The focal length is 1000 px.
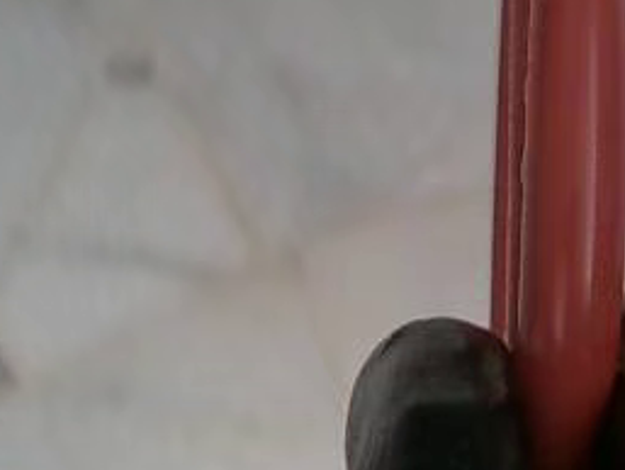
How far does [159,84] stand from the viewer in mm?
703

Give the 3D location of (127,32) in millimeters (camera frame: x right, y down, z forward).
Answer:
(-122, -136, 710)

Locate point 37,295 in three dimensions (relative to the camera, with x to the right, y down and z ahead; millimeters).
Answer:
(-188, 44, 732)

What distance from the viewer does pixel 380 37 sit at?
2.168 feet

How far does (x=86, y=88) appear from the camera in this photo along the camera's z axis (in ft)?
2.36

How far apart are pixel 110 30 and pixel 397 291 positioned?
0.869ft

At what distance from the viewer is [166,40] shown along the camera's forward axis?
0.70 m

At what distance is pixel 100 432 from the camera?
71.8 cm

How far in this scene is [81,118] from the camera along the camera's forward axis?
2.363ft

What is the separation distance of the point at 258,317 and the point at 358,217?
0.10 metres

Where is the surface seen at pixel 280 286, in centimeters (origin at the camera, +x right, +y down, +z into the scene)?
(-1.9, 3.5, 68.0)

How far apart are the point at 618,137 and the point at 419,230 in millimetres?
575

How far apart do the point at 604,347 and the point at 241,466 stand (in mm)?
633

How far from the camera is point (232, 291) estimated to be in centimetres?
69.0

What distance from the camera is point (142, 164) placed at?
27.83 inches

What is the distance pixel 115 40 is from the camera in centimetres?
71.3

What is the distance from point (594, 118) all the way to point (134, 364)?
657 millimetres

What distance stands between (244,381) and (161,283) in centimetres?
8.8
